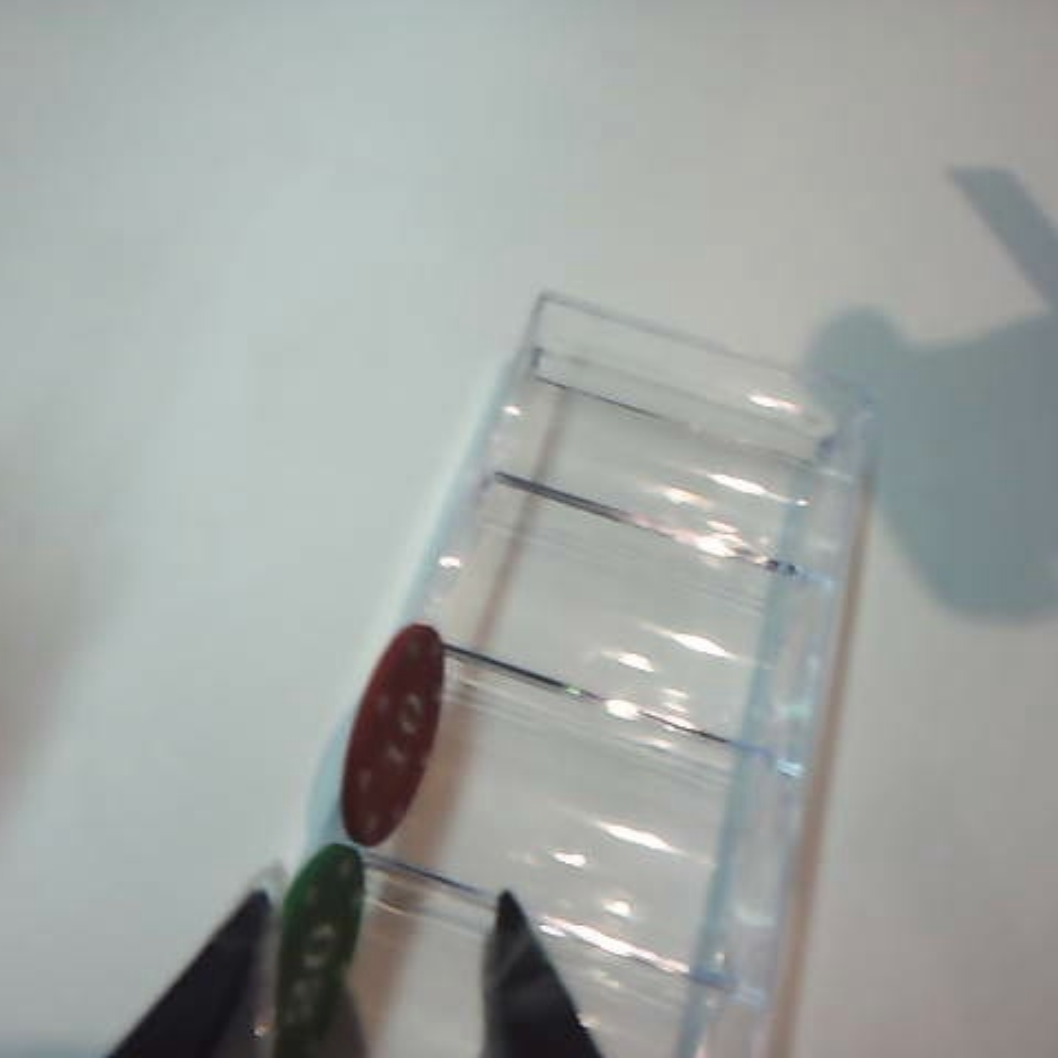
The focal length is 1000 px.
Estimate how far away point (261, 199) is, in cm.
25.9
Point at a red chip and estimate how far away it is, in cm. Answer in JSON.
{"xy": [398, 716], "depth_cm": 16.7}
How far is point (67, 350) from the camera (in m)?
0.231
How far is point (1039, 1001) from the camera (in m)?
0.180
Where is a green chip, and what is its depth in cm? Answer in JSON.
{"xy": [323, 893], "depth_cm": 15.1}
